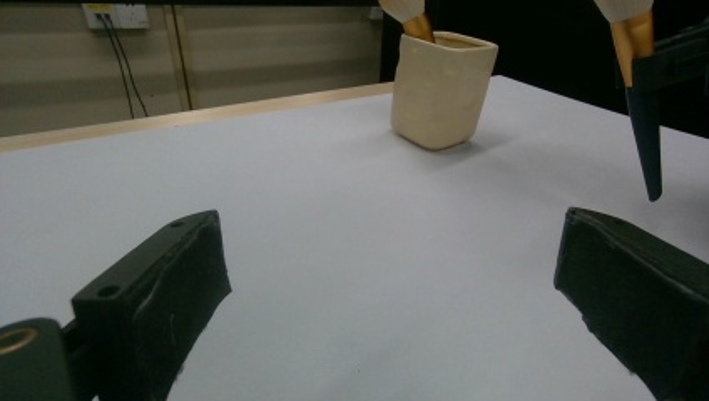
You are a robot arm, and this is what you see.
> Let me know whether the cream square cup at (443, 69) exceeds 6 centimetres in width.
Yes
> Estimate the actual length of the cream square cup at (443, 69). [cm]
Looks like 13.8 centimetres.
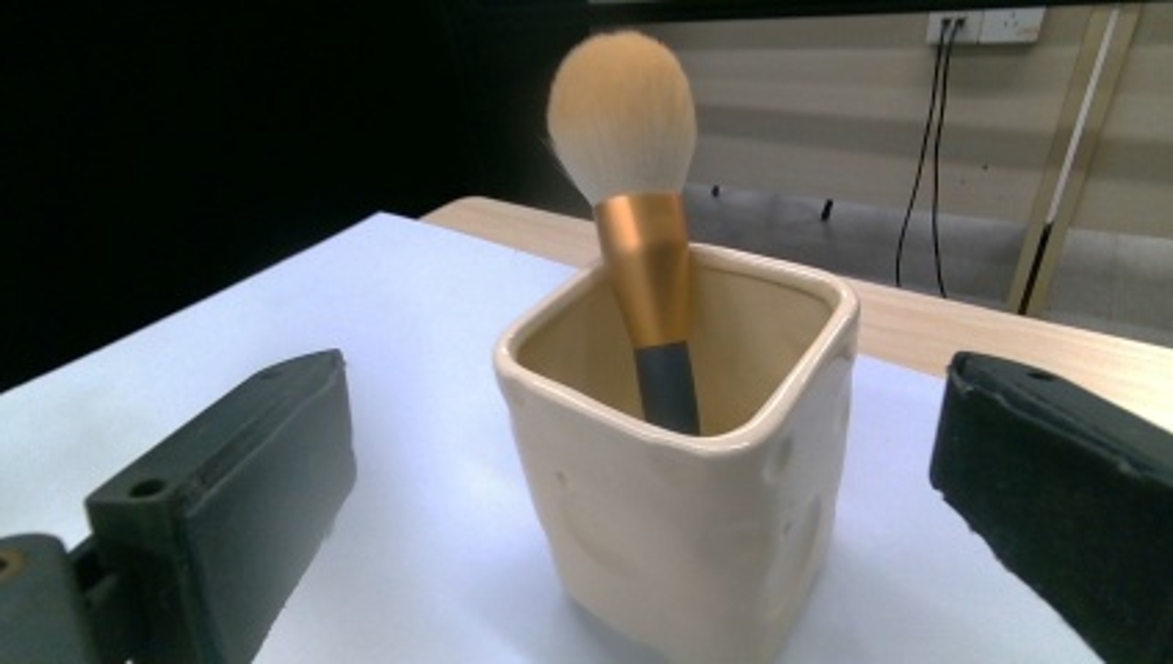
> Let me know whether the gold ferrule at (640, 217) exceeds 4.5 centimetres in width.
No
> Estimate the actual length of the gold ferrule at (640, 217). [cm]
Looks like 4.5 centimetres.
